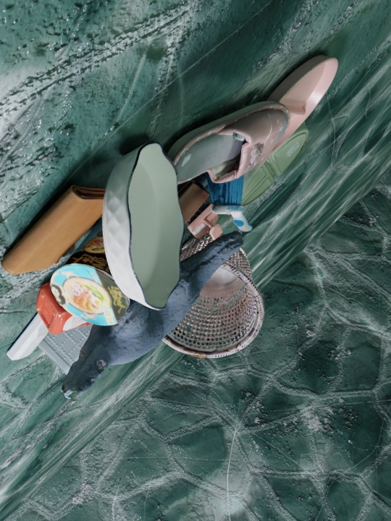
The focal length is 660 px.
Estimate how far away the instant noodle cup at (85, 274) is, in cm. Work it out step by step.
Edge pixels: (81, 250), (114, 324)
True size parallel to the image plane ≈ 10.9 cm
Apparent size = √((114 − 81)² + (324 − 250)²) = 81 px
Depth = focal length × true size / apparent size = 660 × 10.9 / 81 = 88.8 cm
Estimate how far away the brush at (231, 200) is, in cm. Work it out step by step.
Edge pixels: (236, 178), (245, 232)
True size parallel to the image plane ≈ 9.9 cm
Apparent size = √((245 − 236)² + (232 − 178)²) = 55 px
Depth = focal length × true size / apparent size = 660 × 9.9 / 55 = 118.8 cm
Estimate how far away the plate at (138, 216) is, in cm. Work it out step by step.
Edge pixels: (146, 144), (146, 307)
True size parallel to the image plane ≈ 20.5 cm
Apparent size = 307 − 144 = 163 px
Depth = focal length × true size / apparent size = 660 × 20.5 / 163 = 83.0 cm
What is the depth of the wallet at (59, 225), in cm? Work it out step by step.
Edge pixels: (98, 188), (15, 274)
True size parallel to the image plane ≈ 14.5 cm
Apparent size = √((98 − 15)² + (274 − 188)²) = 120 px
Depth = focal length × true size / apparent size = 660 × 14.5 / 120 = 79.8 cm
